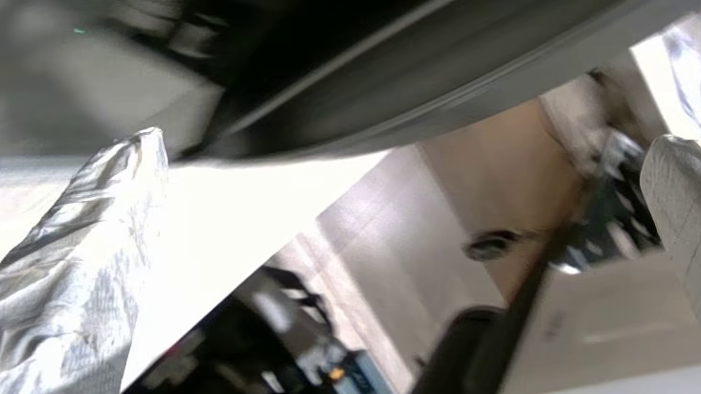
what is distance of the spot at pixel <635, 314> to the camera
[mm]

464 mm.

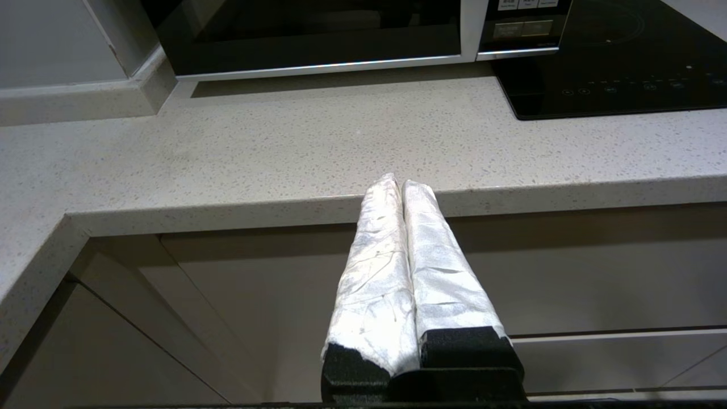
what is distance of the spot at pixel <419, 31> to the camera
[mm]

440 mm.

